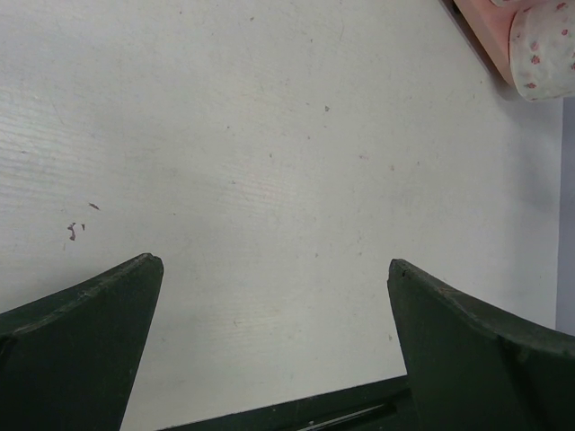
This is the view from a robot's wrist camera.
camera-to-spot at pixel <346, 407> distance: 32.0 cm.
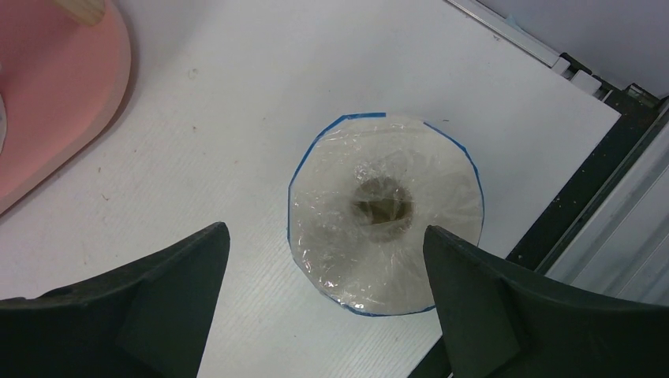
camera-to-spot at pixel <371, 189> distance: 18.3 cm.
